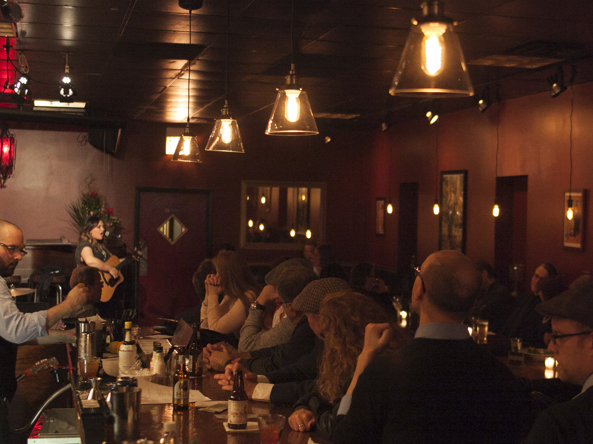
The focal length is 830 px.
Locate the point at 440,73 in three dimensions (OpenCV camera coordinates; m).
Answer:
(0.42, -0.43, 2.39)

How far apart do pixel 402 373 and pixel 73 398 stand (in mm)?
2777

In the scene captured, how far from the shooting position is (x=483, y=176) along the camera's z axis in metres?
10.3

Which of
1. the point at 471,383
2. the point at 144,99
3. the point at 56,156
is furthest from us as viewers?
the point at 56,156

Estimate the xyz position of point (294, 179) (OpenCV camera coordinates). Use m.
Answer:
(-0.03, -0.73, 14.29)

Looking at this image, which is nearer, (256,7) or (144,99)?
(256,7)

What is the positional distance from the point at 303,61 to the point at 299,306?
4098 mm

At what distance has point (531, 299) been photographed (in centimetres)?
734

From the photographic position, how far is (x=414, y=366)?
243cm

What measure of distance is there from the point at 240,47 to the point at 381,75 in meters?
1.91

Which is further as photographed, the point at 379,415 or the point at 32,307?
the point at 32,307

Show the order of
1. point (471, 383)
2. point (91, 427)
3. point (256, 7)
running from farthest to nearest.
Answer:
1. point (256, 7)
2. point (91, 427)
3. point (471, 383)

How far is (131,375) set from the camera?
430cm

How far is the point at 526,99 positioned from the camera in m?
9.39

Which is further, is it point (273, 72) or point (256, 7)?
point (273, 72)

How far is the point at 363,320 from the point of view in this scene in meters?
3.46

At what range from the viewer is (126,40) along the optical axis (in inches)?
276

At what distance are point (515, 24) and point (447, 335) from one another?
3.96 m

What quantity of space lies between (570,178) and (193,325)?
451cm

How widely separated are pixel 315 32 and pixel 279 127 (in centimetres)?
284

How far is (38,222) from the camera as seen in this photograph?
523 inches

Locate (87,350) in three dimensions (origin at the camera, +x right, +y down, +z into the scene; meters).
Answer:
(-1.10, 0.68, 4.46)

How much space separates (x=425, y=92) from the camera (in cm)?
242
